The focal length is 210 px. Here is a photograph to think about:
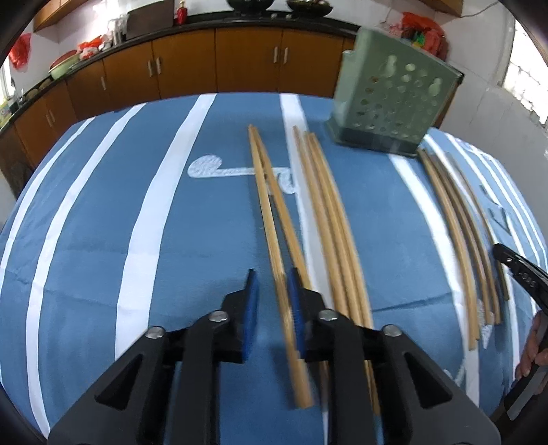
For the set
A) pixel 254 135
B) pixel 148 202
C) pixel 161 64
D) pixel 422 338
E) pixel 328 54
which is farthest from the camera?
pixel 328 54

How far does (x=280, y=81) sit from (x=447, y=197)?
127.0cm

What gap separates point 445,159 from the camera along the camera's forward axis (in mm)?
265

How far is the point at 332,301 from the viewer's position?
12.8cm

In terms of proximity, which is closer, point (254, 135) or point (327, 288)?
point (327, 288)

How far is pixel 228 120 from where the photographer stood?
0.25 meters

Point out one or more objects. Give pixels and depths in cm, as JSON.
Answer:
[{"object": "holder", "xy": [394, 92], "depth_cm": 16.7}]

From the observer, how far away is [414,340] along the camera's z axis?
0.359 feet

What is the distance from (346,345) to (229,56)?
1368mm

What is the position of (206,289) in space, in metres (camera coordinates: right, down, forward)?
(-0.043, 0.043, 0.126)

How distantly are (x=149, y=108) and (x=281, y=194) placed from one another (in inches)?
11.28

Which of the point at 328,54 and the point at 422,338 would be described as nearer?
the point at 422,338

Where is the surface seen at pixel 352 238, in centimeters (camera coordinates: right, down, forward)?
(6.1, 1.2, 15.6)

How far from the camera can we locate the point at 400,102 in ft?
0.58

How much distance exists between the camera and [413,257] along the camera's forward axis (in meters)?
0.15

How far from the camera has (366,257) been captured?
0.486 feet

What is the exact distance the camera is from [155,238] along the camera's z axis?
0.468 feet

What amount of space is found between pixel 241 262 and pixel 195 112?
0.24 m
